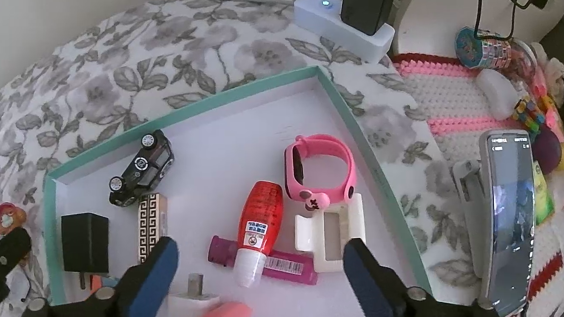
Let's figure out how wide the white cap located at (x=249, y=262) is. Use m. Tell me briefly.
=> Edge to edge, the white cap located at (x=249, y=262) spans 0.018m.
Please work out how wide the red tube located at (x=261, y=214) is. Use m. Answer in a sentence.
=> The estimated width of the red tube located at (x=261, y=214) is 0.026m.
Which is closer to the camera if you compare the white cap located at (x=249, y=262) and the black toy car located at (x=150, y=164)? Answer in a sentence.
=> Of the two, the white cap located at (x=249, y=262) and the black toy car located at (x=150, y=164), the one nearest the camera is the white cap.
